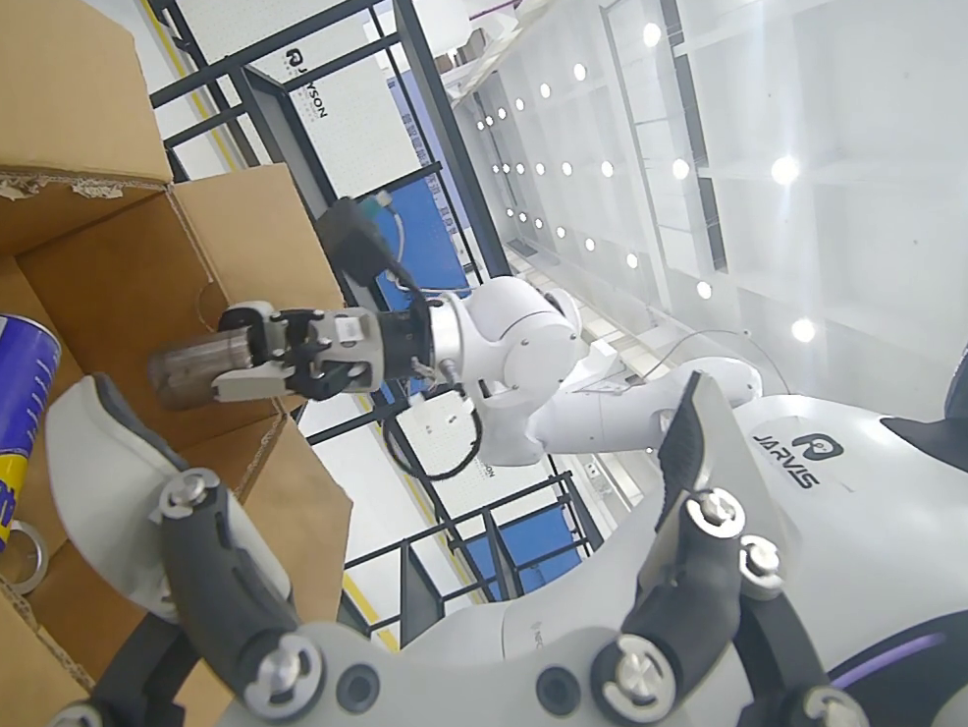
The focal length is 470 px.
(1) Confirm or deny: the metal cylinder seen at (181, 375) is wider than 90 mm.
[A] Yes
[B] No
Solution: [B]
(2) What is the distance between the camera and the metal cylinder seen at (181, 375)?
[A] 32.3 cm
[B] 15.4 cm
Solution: [A]
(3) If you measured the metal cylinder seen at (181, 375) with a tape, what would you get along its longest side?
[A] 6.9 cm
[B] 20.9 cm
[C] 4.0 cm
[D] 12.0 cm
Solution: [A]
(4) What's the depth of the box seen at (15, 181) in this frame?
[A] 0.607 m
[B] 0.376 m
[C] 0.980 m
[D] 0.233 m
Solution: [D]
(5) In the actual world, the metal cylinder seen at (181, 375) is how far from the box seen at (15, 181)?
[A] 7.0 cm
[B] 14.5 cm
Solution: [B]
